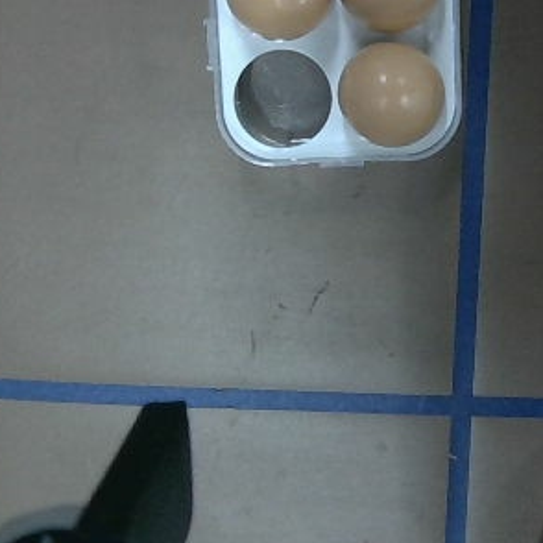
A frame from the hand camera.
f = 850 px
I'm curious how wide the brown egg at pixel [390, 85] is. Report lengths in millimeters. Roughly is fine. 41 mm
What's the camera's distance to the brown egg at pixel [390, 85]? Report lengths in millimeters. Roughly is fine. 327 mm
